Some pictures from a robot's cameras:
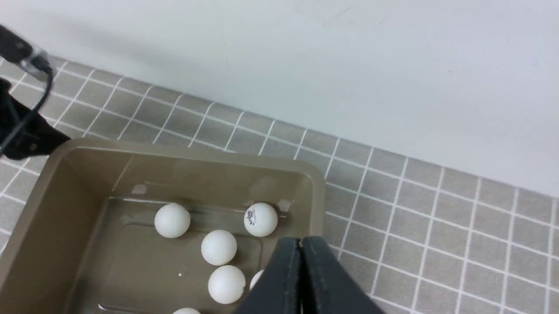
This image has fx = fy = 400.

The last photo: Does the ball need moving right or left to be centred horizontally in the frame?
Right
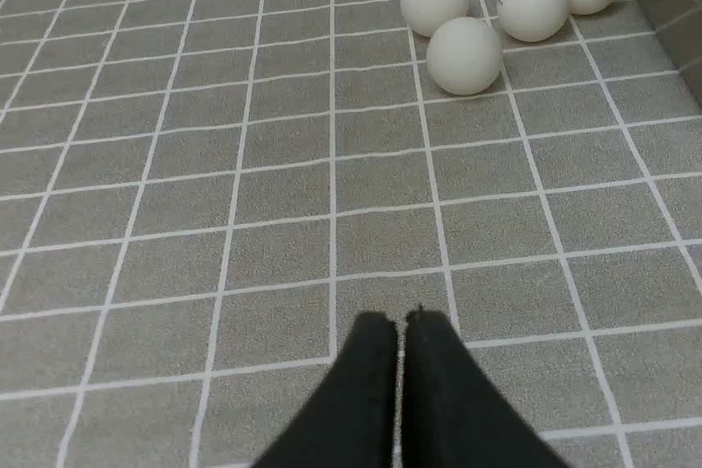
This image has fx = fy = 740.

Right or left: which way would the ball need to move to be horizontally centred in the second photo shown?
Left
